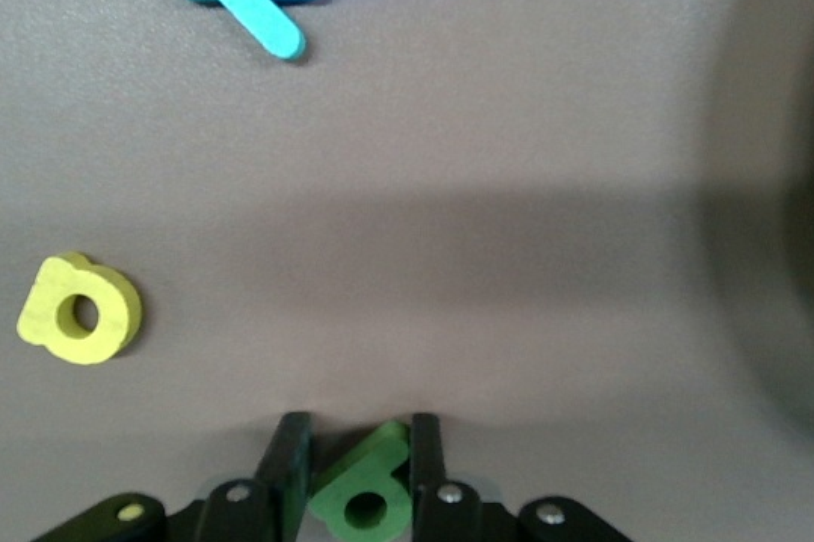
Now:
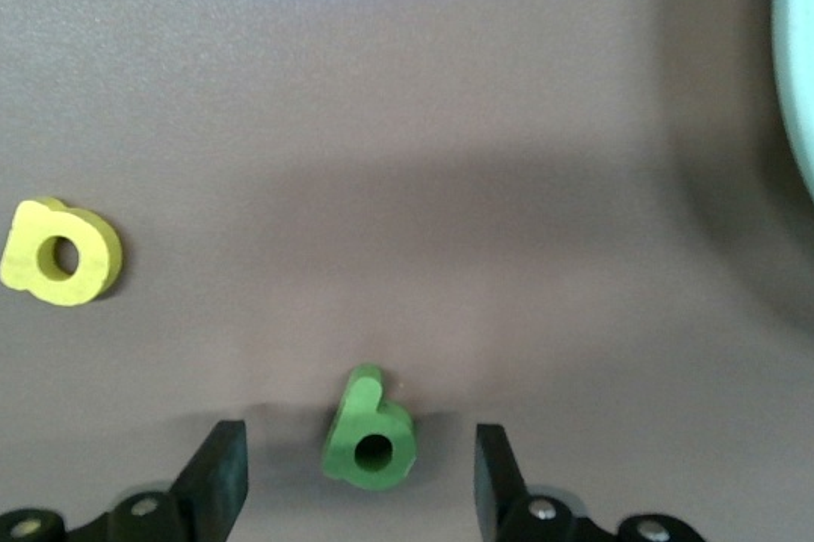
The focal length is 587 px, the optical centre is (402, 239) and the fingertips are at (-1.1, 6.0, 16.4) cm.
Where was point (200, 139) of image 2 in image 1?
[231, 207]
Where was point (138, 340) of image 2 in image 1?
[148, 401]
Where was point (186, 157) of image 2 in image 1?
[215, 223]
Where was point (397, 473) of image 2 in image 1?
[389, 532]
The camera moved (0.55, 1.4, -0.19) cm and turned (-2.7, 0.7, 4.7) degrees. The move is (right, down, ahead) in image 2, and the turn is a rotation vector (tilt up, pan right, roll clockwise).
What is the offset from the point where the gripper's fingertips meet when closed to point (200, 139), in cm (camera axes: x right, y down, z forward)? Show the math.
Same point in image 1: (231, 207)
Lens distortion: small
Corrected for the turn = (231, 207) rotated by (2.7, -0.7, -4.7) degrees = (219, 194)
Shift in y = 194 - 139 = 55 px
Pixels from centre = 194 - 239 = -45 px
Depth = (focal length · move down - pixels from centre · move ahead) / shift = (587 · 1.4 - (-45) · (-0.19)) / 55 = (821.8 - 8.55) / 55 = 813.25 / 55 = 14.8 cm
Right of the camera = (x - centre x) · depth / focal length = (200 - 402) · 14.8 / 587 = -5.1 cm
Down from the camera = (y - centre y) · depth / focal length = (139 - 239) · 14.8 / 587 = -2.5 cm
Offset = (right, down, depth) - fingertips = (-5.1, -2.5, 14.8) - (-1.1, 6.0, 16.4) = (-4.0, -8.5, -1.6) cm
Between the fingers? no
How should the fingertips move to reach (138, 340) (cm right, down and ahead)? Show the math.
Same point in image 1: (148, 401)
Lens distortion: small
Corrected for the turn = (148, 401) rotated by (2.7, -0.7, -4.7) degrees = (156, 393)
Shift in y = 393 - 340 = 53 px
Pixels from centre = 393 - 239 = 154 px
Depth = (focal length · move down - pixels from centre · move ahead) / shift = (587 · 1.4 - 154 · (-0.19)) / 53 = (821.8 - (-29.26)) / 53 = 851.06 / 53 = 16.1 cm
Right of the camera = (x - centre x) · depth / focal length = (138 - 402) · 16.1 / 587 = -7.2 cm
Down from the camera = (y - centre y) · depth / focal length = (340 - 239) · 16.1 / 587 = 2.8 cm
Offset = (right, down, depth) - fingertips = (-7.2, 2.8, 16.1) - (-1.1, 6.0, 16.4) = (-6.1, -3.2, -0.3) cm
Between the fingers? no
